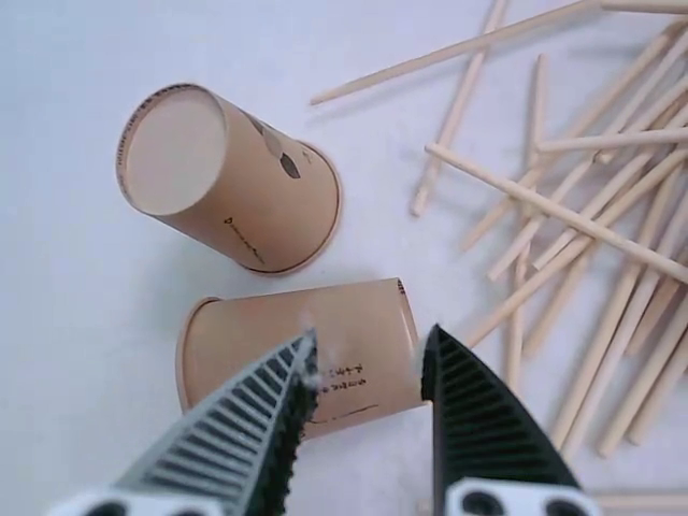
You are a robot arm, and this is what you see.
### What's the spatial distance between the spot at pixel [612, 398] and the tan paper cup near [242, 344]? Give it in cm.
14.5 cm

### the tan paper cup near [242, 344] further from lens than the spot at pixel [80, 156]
No

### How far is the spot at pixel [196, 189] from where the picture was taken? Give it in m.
0.160 m

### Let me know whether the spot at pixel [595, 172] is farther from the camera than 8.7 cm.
Yes

